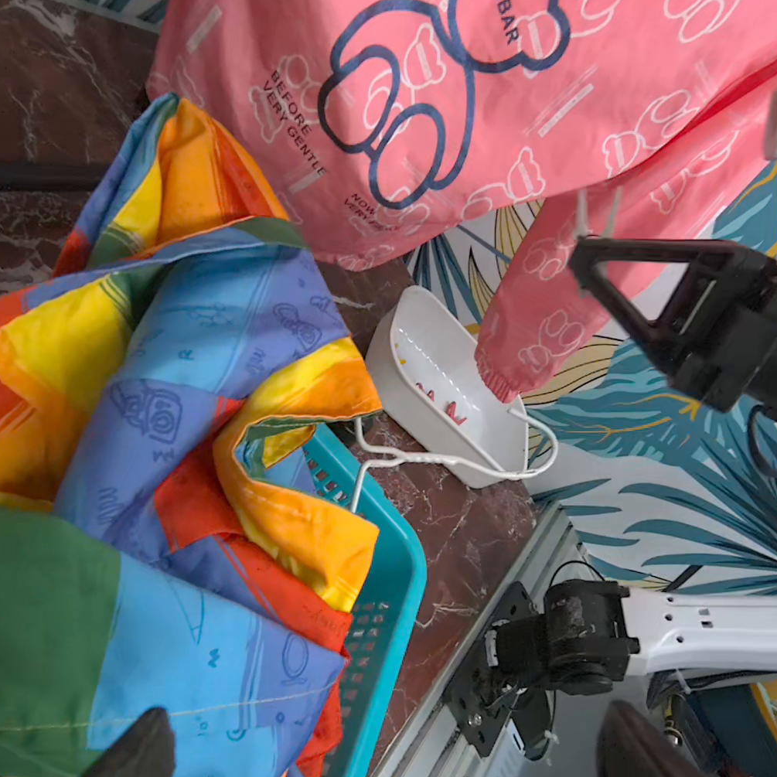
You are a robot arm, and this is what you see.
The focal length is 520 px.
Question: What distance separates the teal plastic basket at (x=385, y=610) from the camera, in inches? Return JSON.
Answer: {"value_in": 14.6}

